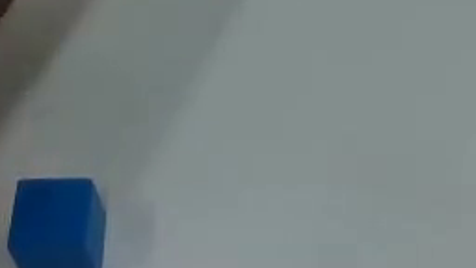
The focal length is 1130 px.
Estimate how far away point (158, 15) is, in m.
0.543
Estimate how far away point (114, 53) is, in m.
0.528
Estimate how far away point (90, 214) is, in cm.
43.1
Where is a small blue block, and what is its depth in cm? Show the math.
Pixel: (56, 226)
Edges: (10, 230), (105, 230)
Size in the image = 105 − 10 = 95 px
Real size ≈ 3.6 cm
Depth = focal length × real size ÷ size in the image = 1130 × 3.6 ÷ 95 = 42.8 cm
